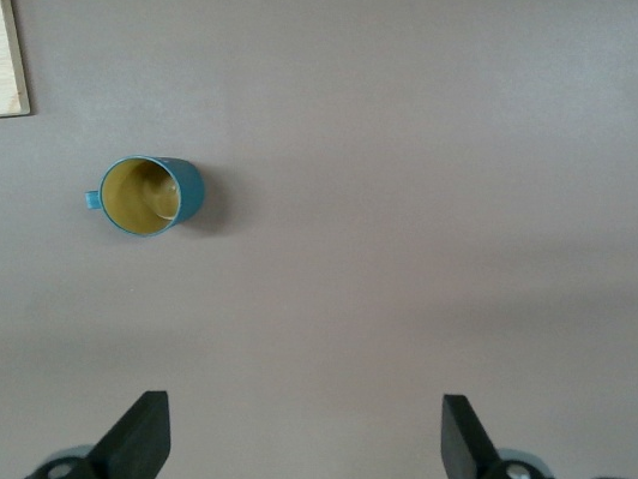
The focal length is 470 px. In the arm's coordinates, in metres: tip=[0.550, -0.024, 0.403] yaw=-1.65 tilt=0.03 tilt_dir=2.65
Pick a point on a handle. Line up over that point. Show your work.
Handle: at (91, 197)
Spot straight below the gripper: (332, 237)
Gap right in the picture: about -0.246 m
Gap up in the picture: about 0.058 m
Picture right, in the arm's axes = (cos(yaw), sin(yaw)) = (cos(-1.65), sin(-1.65)) = (-0.079, -0.997)
Picture up, in the arm's axes = (-sin(yaw), cos(yaw)) = (0.997, -0.079)
Move = gap right * picture right + gap up * picture up = -0.246 * (-0.079, -0.997) + 0.058 * (0.997, -0.079) = (0.077, 0.241) m
Goal = tip + move = (0.550, -0.024) + (0.077, 0.241) = (0.627, 0.217) m
Length of the move = sqrt(0.077^2 + 0.241^2) = 0.253 m
Lined up before the move (within 0.02 m)? 0.253 >= 0.02, so no
